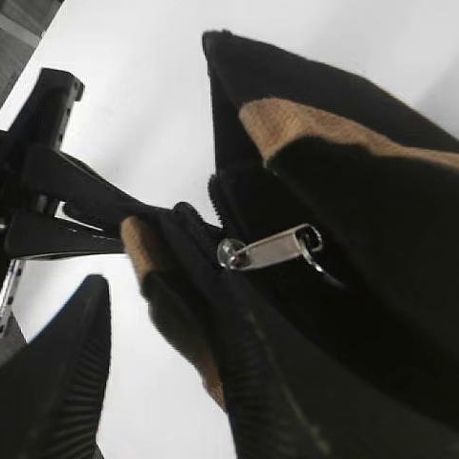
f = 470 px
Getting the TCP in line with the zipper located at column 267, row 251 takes 1.1 inches to the right and 0.4 inches up.
